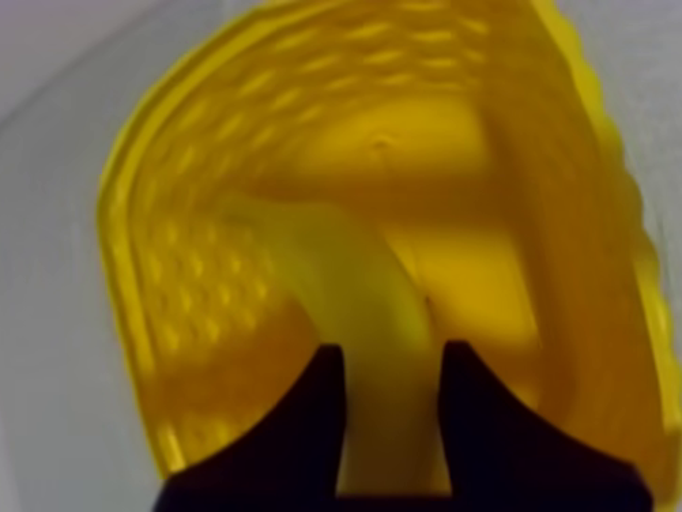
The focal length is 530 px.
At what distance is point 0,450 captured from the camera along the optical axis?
0.405 metres

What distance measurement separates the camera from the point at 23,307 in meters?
0.382

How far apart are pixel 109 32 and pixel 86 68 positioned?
0.035 meters

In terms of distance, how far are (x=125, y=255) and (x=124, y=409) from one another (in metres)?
0.178

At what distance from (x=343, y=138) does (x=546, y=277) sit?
0.121 meters

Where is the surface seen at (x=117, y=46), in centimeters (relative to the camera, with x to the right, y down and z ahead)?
(-17.2, -15.7, 35.1)

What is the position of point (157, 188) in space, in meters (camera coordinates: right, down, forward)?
(-0.080, -0.029, 0.218)

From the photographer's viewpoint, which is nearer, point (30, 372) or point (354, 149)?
point (354, 149)

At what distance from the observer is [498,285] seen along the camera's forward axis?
9.56 inches

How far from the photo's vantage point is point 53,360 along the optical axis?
367 mm

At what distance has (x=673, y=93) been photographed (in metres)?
0.221

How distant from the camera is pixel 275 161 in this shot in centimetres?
26.1

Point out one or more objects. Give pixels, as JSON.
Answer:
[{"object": "curved yellow toy banana", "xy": [357, 278]}]

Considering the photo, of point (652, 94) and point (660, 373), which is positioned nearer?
point (660, 373)

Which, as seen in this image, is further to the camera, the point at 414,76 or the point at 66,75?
the point at 66,75

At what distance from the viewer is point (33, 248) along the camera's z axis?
14.87 inches

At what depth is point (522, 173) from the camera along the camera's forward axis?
0.233m

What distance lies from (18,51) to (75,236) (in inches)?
6.50
